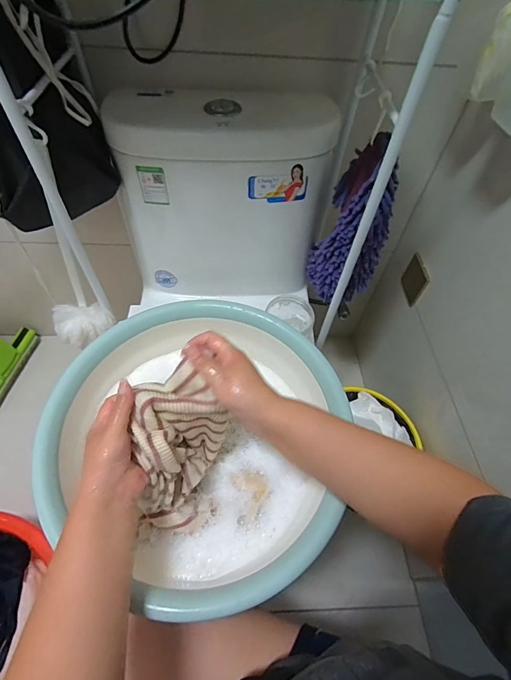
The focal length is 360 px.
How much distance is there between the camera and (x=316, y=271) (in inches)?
27.83

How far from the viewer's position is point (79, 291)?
65.4 cm

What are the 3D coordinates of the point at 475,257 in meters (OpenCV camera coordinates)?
(0.415, -0.156, 0.686)

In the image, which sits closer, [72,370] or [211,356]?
[211,356]

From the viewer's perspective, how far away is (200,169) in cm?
61.3

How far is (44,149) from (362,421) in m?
0.791

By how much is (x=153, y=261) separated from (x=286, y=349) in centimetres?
37.9

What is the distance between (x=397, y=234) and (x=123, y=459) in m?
0.825

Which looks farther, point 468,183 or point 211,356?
point 468,183

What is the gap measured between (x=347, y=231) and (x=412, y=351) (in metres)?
0.421

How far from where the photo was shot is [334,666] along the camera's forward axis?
263mm

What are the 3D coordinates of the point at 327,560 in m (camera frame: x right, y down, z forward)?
(0.171, 0.528, 0.867)

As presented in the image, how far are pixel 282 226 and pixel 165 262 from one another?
25.2 centimetres

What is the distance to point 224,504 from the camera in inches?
18.34

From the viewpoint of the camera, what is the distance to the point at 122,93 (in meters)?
0.577

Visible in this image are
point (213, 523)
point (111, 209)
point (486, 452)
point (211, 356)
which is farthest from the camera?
point (111, 209)

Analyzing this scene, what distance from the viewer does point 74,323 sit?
2.173ft

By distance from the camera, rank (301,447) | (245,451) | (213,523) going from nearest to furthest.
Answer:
1. (301,447)
2. (213,523)
3. (245,451)

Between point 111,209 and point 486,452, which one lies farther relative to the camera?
point 111,209

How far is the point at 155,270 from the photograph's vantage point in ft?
2.466

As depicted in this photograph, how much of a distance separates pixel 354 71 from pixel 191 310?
0.493 meters

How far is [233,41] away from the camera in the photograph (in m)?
0.819

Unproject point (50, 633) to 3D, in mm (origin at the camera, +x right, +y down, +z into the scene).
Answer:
(-155, 222, 269)
